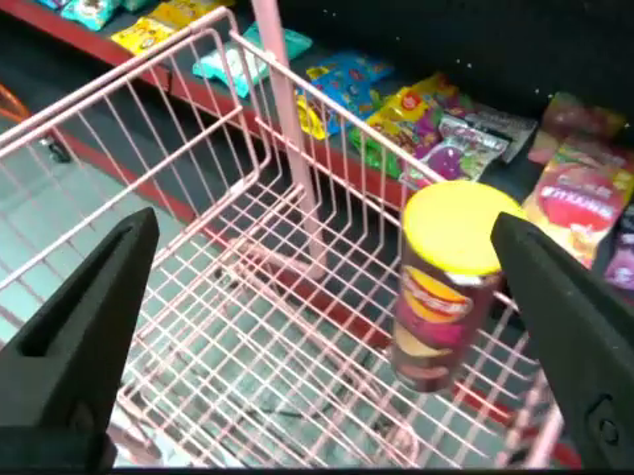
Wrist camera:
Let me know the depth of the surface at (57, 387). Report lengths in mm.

about 71mm

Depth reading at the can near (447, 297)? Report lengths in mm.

about 258mm

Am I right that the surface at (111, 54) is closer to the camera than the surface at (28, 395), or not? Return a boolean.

false

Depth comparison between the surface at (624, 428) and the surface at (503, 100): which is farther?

the surface at (503, 100)

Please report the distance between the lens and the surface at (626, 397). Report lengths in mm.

about 75mm

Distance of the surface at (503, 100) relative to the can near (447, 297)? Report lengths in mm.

about 612mm

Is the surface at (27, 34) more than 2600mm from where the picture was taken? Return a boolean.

false

